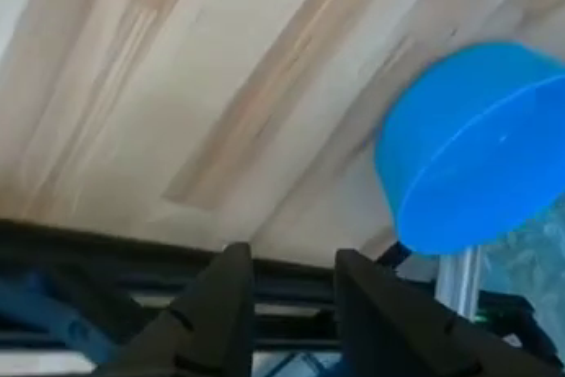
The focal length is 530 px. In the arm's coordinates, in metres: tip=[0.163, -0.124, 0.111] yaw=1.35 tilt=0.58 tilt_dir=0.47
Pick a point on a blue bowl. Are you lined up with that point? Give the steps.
Blue bowl: at (497, 133)
Where the gripper would land: (161, 29)
Error right in the picture ≈ 0.171 m
Error up in the picture ≈ -0.094 m
Picture right, in the arm's axes = (cos(yaw), sin(yaw)) = (cos(1.35), sin(1.35)) = (0.219, 0.976)
Picture up, in the arm's axes = (-sin(yaw), cos(yaw)) = (-0.976, 0.219)
Move = error right × picture right + error up × picture up = 0.171 × (0.219, 0.976) + (-0.094) × (-0.976, 0.219) = (0.129, 0.146) m
Goal = tip + move = (0.163, -0.124) + (0.129, 0.146) = (0.292, 0.022) m
Length of the move = √(0.129² + 0.146²) = 0.195 m
Lined up (within 0.02 m)? 0.195 ≥ 0.02, so no
